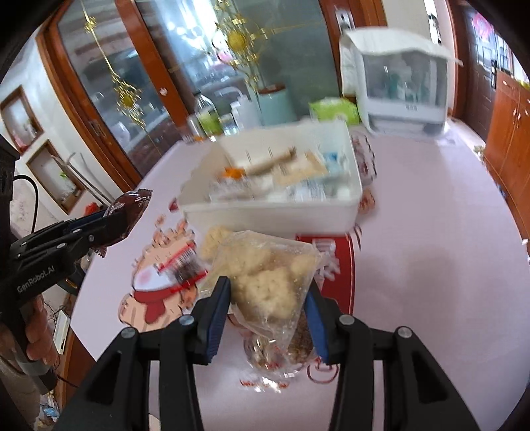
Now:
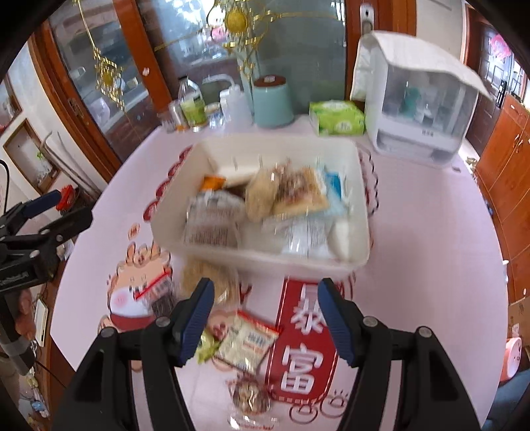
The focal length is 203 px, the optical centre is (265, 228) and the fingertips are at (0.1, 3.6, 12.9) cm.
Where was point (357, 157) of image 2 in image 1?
[348, 133]
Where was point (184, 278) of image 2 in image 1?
[205, 244]
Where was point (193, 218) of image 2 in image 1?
[215, 195]
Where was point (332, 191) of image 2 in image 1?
[330, 163]
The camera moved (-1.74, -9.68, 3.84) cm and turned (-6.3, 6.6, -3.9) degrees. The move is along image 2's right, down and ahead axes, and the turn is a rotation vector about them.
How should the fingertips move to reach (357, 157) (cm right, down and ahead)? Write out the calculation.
In image 1: (348, 133)
Lens distortion: too large to triangulate
Estimated depth ≈ 29.3 cm
Right of the camera ≈ 15.1 cm
Down from the camera ≈ -11.5 cm
Offset = (right, down, depth) − fingertips = (15.1, -11.5, 29.3) − (0.1, 3.6, 12.9) = (15.0, -15.1, 16.4) cm
Between the fingers? no
